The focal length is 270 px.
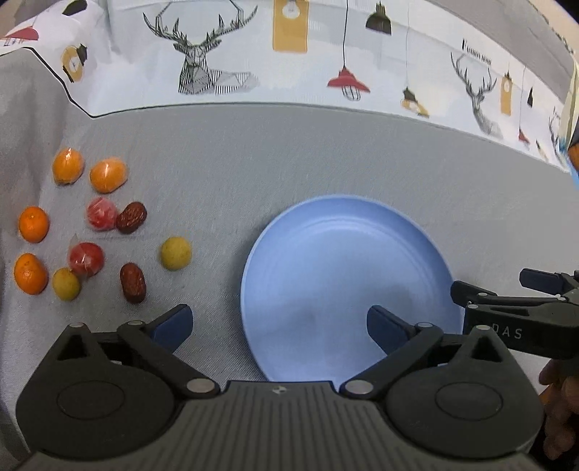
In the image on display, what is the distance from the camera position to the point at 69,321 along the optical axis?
0.557 ft

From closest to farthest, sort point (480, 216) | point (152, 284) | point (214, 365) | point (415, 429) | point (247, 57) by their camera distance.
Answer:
point (415, 429) < point (214, 365) < point (152, 284) < point (480, 216) < point (247, 57)

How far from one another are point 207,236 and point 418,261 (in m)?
0.204

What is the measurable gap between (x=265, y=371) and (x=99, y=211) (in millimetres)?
193

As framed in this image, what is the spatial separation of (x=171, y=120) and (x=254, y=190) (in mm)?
161

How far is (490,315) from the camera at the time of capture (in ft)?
0.405

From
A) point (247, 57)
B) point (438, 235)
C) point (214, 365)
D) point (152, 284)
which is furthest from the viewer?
point (247, 57)

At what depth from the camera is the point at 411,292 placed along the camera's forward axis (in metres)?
0.232

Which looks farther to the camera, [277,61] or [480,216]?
[277,61]

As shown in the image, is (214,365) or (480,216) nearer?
(214,365)

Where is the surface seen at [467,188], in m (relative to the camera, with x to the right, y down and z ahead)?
(0.284, -0.082, 0.336)

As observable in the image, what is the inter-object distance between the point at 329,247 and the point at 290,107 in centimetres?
22.6

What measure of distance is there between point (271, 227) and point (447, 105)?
0.511m

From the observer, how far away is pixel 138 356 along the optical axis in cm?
7.0

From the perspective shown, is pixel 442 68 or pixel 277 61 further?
pixel 442 68

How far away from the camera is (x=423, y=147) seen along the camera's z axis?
1.184 ft

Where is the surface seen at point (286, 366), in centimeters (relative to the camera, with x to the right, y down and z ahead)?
(0.3, 9.3, 18.6)

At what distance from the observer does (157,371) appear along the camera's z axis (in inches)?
2.52

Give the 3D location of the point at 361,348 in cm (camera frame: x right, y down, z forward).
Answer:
(6.5, 8.7, 20.2)

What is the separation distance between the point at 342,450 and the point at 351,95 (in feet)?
1.501

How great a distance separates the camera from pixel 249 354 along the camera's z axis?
189 mm

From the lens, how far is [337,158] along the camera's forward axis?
311mm

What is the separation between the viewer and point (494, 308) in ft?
0.419
